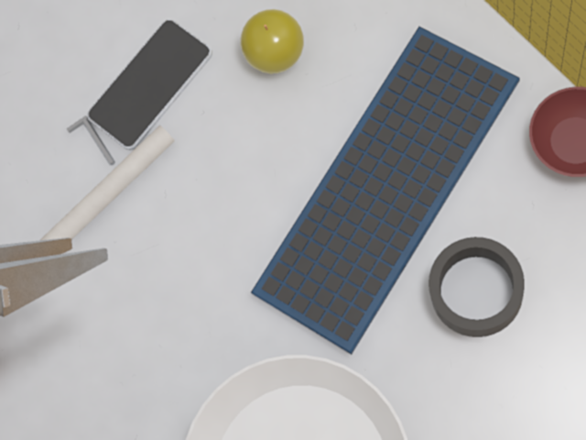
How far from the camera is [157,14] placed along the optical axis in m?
1.405

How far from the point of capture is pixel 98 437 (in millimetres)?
1287

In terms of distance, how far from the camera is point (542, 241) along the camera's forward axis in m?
1.263

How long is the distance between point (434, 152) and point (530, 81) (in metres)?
0.137

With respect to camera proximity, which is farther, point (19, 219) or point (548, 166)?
point (19, 219)

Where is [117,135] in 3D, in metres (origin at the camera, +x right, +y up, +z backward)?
(-0.204, 0.098, -1.365)

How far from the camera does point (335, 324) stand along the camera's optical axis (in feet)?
4.130

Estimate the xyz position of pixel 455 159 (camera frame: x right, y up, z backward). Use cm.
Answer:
(17.7, 6.5, -128.3)

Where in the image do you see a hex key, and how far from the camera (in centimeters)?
[94,137], 137.0 centimeters

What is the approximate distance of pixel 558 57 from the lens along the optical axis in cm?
168.0

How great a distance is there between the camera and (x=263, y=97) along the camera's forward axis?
4.450 ft

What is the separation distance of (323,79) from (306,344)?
0.306 meters

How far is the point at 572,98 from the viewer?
1276mm

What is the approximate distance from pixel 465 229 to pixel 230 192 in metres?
0.268

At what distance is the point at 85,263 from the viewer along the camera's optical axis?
101.5cm

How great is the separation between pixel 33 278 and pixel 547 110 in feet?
1.974

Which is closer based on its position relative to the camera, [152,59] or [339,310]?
[339,310]

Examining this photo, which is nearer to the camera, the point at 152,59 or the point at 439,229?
the point at 439,229
